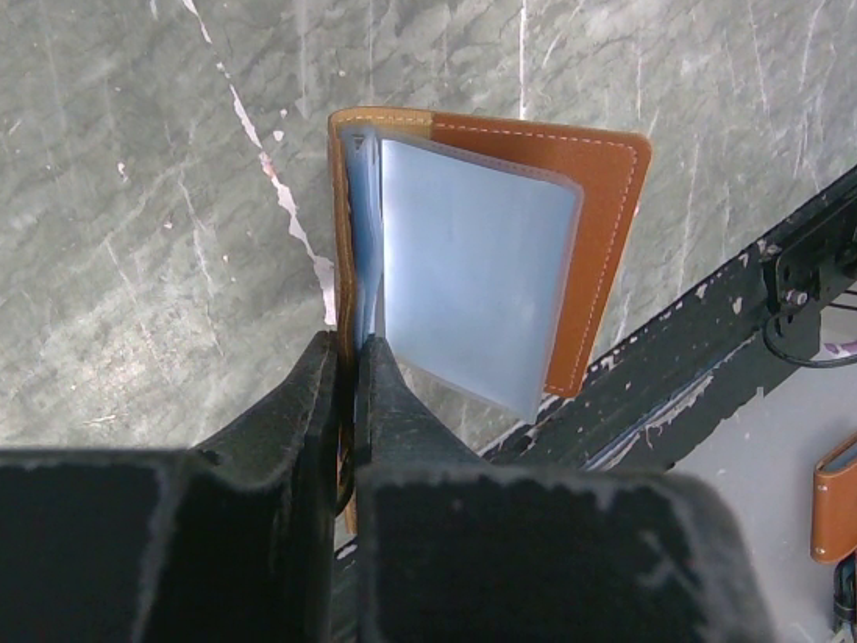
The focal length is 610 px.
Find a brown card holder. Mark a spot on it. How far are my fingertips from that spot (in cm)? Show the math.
Where the fingertips would meet: pixel (386, 349), depth ≈ 14.9 cm
Brown card holder: pixel (848, 490), depth ≈ 50.6 cm
Forward = object depth - fingertip depth = 50.6 - 14.9 = 35.7 cm
Right of the fingertips ≈ 39.0 cm
Down from the fingertips ≈ 16.4 cm
Straight-line distance = √(forward² + right² + down²) = √(35.7² + 39.0² + 16.4²) = 55.4 cm
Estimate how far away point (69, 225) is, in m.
0.214
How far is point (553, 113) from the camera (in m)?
0.295
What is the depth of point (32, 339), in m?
0.218
